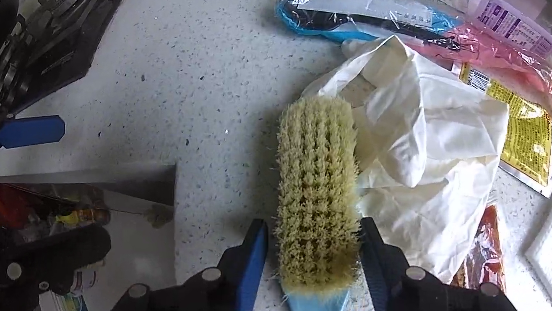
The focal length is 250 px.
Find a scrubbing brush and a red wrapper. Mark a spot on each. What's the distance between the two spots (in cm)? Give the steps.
Scrubbing brush: pixel (317, 186), depth ≈ 10.7 cm
Red wrapper: pixel (485, 251), depth ≈ 11.7 cm
Difference across the image ≈ 10.7 cm
Depth difference = 11.7 - 10.7 = 1.0 cm
Straight-line distance = sqrt(difference across the image^2 + depth difference^2) = sqrt(10.7^2 + 1.0^2) = 10.7 cm
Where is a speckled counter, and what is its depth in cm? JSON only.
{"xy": [210, 83], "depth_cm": 15.8}
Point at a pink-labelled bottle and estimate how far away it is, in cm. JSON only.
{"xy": [498, 6], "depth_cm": 12.3}
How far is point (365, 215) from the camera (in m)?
0.114
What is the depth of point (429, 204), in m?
0.109
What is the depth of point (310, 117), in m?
0.116
